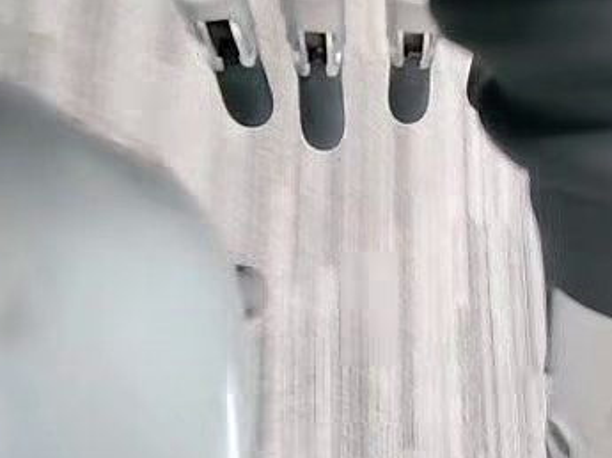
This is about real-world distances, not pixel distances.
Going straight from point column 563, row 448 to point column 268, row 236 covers 56.7 cm.
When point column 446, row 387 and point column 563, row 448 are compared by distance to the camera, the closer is point column 563, row 448.
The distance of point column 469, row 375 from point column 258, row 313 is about 32.0 cm.
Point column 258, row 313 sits 62.9 cm from the camera.
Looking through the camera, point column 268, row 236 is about 65.0 cm away.
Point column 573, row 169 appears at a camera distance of 5.3 cm.
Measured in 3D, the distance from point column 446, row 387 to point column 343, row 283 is 21.1 cm.
